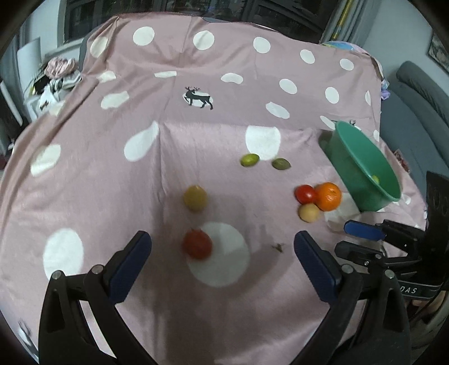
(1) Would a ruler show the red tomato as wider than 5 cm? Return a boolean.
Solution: false
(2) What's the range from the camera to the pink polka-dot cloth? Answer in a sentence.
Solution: The picture puts the pink polka-dot cloth at a depth of 46 cm.
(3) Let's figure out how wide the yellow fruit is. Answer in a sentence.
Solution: A gripper closing on the yellow fruit needs an opening of about 3 cm.
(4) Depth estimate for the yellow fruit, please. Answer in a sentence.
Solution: Relative to the camera, the yellow fruit sits at a depth of 18 cm.
